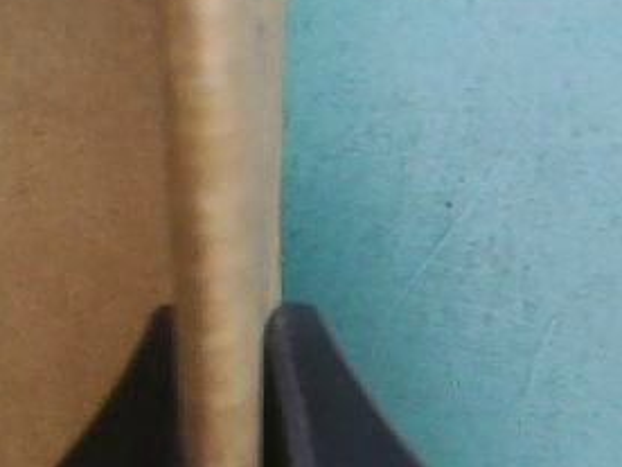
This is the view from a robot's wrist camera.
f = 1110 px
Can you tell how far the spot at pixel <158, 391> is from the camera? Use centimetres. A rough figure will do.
Roughly 10 centimetres from the viewpoint.
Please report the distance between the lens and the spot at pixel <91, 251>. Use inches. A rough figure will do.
About 7 inches from the camera.
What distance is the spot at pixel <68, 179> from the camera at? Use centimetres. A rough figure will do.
Its depth is about 17 centimetres.
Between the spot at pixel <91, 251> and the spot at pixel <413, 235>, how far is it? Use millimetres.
206 millimetres
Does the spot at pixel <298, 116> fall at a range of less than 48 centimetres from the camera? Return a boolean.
true
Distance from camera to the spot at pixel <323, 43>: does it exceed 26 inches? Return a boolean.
false
